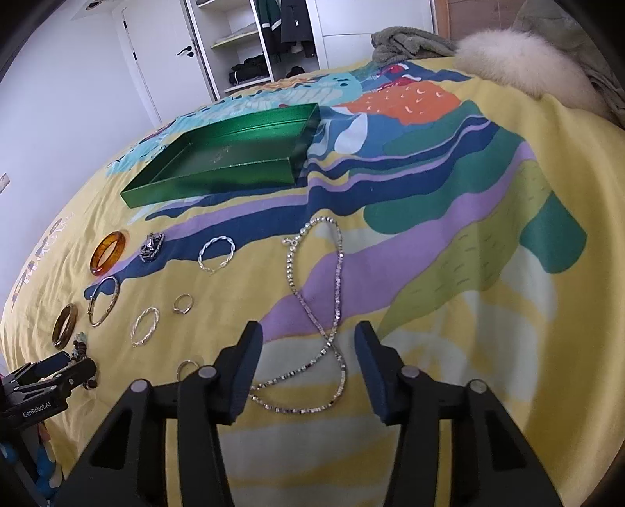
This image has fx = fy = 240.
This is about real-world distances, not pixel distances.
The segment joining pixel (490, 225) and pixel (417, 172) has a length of 4 in.
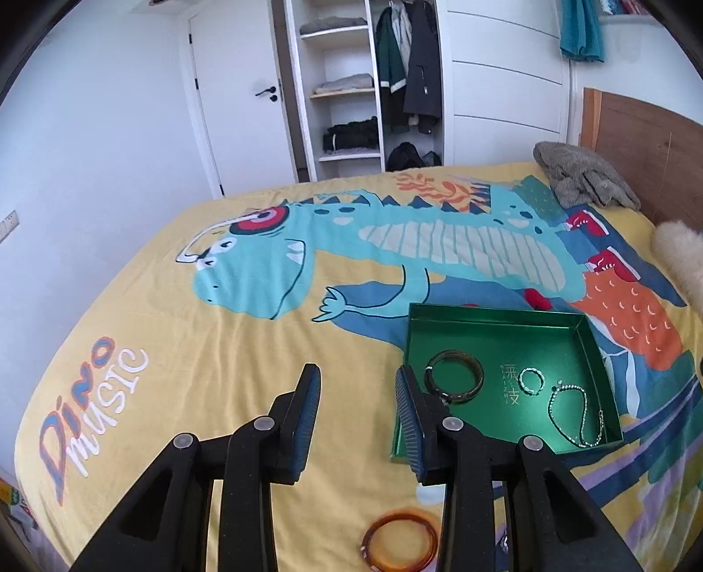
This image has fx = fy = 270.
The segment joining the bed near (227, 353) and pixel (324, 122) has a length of 60 in.
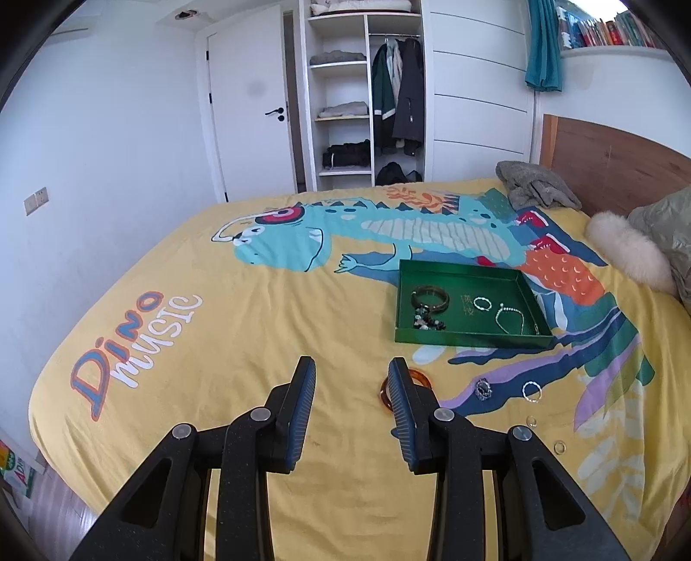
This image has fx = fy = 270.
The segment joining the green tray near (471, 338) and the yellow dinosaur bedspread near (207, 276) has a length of 25 in.
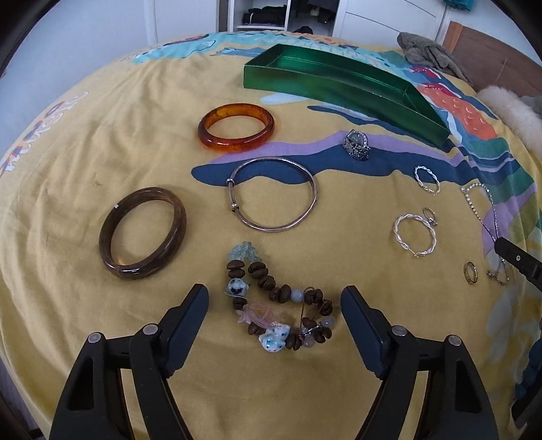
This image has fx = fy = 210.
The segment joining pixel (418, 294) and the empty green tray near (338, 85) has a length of 9 in.
